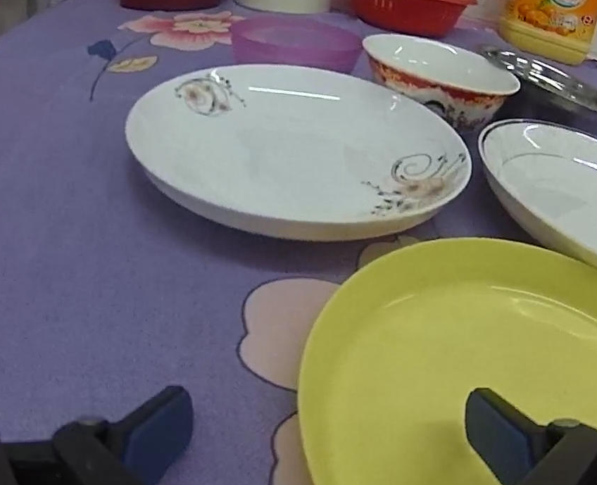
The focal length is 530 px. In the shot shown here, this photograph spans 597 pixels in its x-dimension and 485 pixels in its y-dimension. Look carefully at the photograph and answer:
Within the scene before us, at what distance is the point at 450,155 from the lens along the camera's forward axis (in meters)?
0.28

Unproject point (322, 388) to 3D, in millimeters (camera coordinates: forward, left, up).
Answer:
(159, -7, -46)

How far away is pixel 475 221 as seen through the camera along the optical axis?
0.28 m

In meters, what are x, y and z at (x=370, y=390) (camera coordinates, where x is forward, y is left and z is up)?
(0.170, -0.024, -0.049)

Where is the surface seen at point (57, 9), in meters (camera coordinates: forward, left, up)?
(0.562, 0.306, 0.292)

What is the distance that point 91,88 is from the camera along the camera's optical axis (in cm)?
35.7

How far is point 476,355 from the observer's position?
0.624ft

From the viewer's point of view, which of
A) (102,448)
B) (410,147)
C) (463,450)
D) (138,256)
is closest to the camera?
(102,448)

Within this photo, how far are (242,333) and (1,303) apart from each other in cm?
10.0

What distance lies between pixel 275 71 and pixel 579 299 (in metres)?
0.24

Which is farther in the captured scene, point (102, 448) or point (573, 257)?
point (573, 257)

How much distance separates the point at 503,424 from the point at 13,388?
0.504 ft

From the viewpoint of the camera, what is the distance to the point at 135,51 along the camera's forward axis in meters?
0.43

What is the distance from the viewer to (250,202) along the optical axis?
0.844 feet

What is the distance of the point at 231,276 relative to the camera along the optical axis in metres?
0.21

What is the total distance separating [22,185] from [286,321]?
0.16m

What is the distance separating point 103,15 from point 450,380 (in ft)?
1.83

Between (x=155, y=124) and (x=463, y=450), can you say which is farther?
(x=155, y=124)

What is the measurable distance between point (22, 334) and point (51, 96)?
8.97 inches

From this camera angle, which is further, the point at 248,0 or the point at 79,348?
the point at 248,0

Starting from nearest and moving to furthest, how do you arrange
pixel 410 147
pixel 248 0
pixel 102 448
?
pixel 102 448 → pixel 410 147 → pixel 248 0

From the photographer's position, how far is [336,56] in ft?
1.20

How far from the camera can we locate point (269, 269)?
0.22 meters
